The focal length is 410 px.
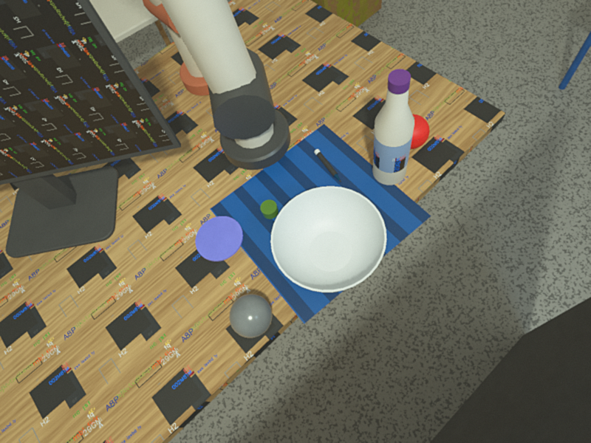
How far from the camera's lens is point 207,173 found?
0.819 meters

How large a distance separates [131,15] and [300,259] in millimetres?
1554

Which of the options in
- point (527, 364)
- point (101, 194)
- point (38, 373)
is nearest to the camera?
point (38, 373)

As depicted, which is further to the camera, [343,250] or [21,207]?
[21,207]

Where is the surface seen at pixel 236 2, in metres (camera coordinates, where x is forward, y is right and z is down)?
(1.043, -0.150, -0.553)

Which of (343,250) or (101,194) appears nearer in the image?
(343,250)

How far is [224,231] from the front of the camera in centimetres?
75.1

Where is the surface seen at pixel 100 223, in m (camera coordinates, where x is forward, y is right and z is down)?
(0.791, -0.373, 0.004)

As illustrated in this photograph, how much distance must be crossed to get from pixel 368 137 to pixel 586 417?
1.785ft

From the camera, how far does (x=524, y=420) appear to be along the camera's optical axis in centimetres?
68.6

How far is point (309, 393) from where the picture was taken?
4.633 ft

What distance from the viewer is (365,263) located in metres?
0.668

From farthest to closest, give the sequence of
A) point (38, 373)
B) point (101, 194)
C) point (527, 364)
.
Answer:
point (527, 364) > point (101, 194) > point (38, 373)

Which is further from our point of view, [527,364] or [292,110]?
[527,364]

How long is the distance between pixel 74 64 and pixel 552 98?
1.922 m

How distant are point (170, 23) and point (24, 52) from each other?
302 mm

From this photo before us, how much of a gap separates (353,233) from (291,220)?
109 millimetres

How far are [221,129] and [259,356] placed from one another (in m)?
1.021

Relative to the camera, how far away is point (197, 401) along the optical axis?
63.1 centimetres

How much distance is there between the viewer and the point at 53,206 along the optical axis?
815 millimetres

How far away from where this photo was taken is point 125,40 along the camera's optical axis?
239.3cm

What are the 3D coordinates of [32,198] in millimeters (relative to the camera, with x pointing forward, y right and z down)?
(842, -537, -46)

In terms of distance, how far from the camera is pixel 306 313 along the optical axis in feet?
2.187
